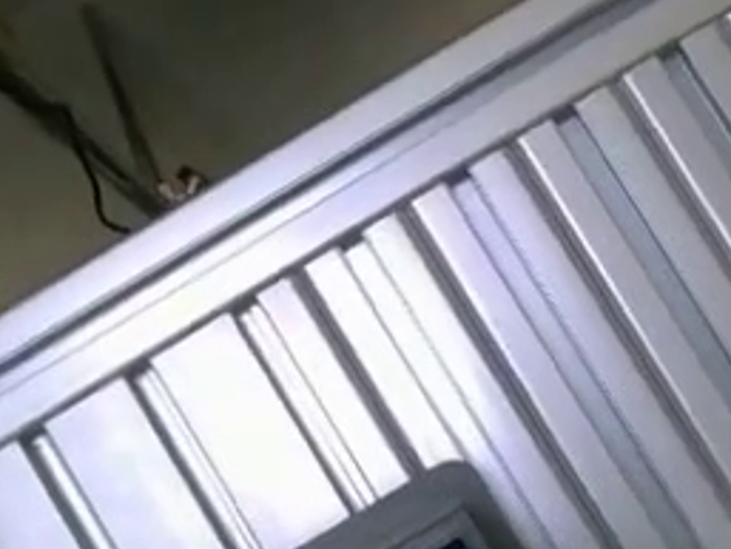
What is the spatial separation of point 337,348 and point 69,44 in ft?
3.314

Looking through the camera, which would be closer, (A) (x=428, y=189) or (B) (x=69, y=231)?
(A) (x=428, y=189)

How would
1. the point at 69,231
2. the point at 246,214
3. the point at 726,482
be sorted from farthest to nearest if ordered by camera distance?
1. the point at 69,231
2. the point at 246,214
3. the point at 726,482

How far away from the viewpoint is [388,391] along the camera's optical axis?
0.353 meters

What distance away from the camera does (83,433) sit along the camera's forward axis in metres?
0.355

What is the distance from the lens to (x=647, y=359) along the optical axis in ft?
1.154

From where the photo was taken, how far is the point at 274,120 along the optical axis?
1243 millimetres

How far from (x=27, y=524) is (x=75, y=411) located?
0.039m

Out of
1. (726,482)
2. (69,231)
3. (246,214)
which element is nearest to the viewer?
(726,482)

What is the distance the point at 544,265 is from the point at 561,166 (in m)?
0.033

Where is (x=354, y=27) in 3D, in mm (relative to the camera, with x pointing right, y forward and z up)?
(-11, 1259, 265)

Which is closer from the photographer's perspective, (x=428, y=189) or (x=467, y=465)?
(x=467, y=465)

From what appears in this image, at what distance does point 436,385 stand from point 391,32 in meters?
0.949

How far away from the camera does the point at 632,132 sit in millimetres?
364

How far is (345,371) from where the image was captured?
1.164 feet

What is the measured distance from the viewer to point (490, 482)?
13.65 inches

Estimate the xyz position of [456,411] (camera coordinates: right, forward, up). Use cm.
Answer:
(2.9, 35.1, -4.3)

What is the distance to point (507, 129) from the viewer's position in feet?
1.199

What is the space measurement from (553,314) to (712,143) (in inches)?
3.06

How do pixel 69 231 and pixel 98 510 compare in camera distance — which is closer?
pixel 98 510

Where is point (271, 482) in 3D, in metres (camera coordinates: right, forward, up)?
(-0.029, 0.349, -0.066)

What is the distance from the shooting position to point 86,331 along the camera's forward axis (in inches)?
14.32

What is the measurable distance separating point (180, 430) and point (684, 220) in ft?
0.570
